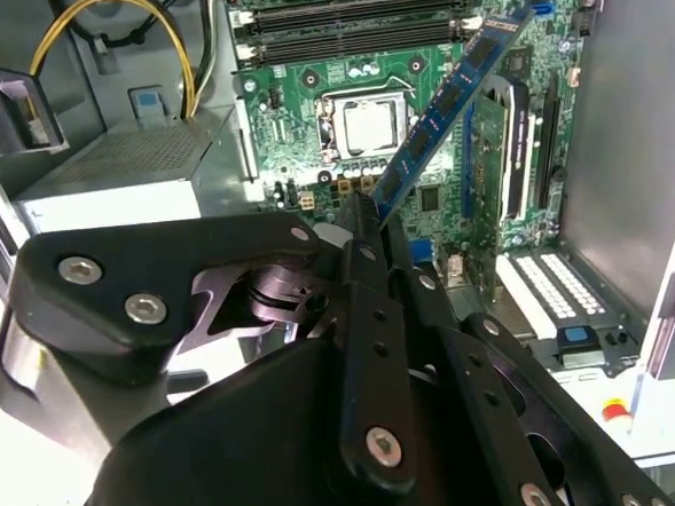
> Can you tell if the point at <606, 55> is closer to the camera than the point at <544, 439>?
Nope
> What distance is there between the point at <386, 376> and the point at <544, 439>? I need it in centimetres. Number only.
4.7
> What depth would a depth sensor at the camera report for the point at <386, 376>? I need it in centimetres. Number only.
8.0
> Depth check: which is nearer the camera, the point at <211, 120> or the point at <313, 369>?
point at <313, 369>
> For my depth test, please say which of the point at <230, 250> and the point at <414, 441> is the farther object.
point at <230, 250>
